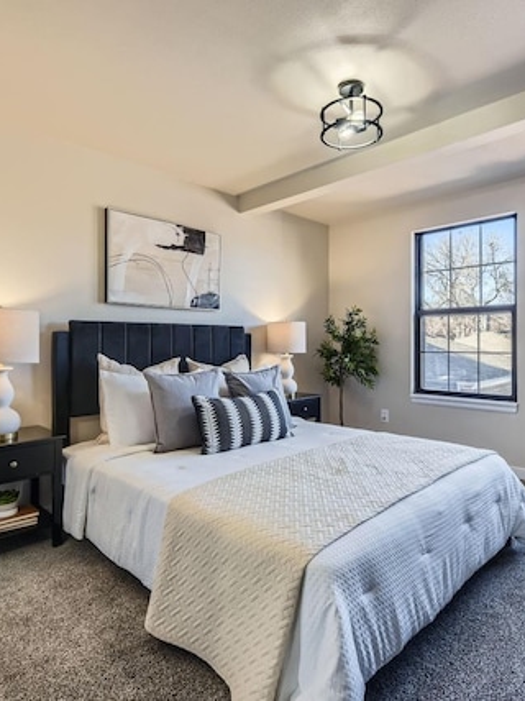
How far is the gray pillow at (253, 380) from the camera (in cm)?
299.4
